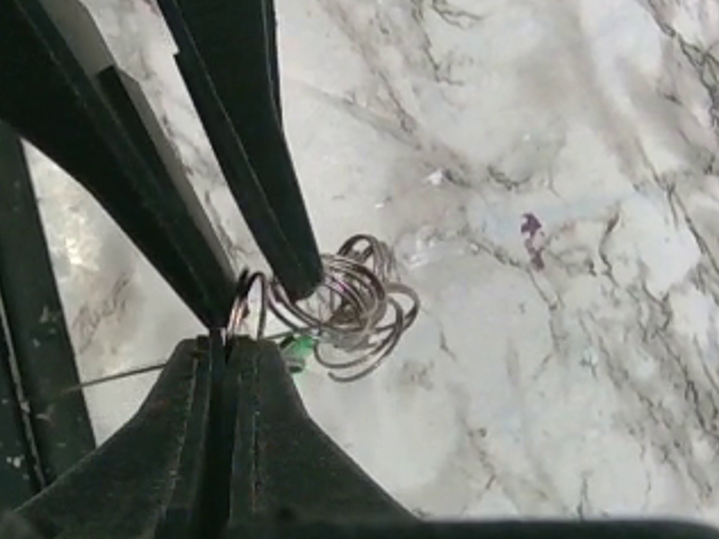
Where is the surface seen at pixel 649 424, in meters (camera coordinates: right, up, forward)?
(0.121, -0.065, 0.388)

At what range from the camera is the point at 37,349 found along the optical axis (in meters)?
0.385

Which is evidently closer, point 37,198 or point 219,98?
point 219,98

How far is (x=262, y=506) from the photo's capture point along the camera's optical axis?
7.9 cm

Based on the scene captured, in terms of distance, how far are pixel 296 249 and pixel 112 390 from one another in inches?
10.34

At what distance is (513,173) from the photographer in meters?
0.400

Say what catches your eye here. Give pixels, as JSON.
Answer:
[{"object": "keyring", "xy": [353, 301]}]

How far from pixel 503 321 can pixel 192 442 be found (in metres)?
0.306

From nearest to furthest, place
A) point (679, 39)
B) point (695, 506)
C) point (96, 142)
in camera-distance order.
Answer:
point (96, 142)
point (695, 506)
point (679, 39)

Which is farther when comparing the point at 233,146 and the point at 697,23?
the point at 697,23

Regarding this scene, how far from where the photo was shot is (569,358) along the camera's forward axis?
15.39 inches

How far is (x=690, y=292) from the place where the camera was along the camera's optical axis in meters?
0.396

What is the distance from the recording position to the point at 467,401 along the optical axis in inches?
15.24

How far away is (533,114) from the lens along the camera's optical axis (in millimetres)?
404

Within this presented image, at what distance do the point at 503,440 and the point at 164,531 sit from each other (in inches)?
12.87

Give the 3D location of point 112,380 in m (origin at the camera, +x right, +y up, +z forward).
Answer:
(-0.108, -0.049, 0.384)

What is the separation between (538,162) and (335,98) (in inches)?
3.70

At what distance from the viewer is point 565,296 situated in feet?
1.292
